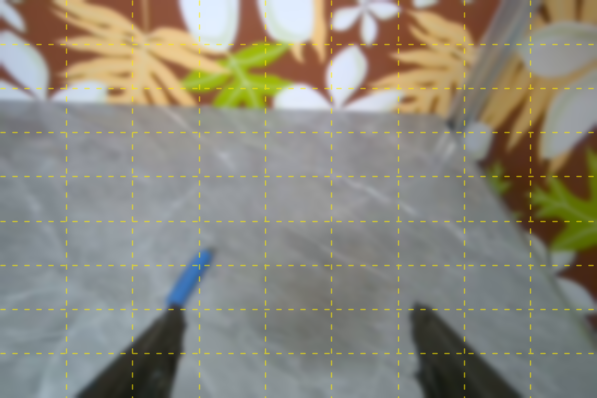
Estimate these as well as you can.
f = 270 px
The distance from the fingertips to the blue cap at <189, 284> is 0.194m.
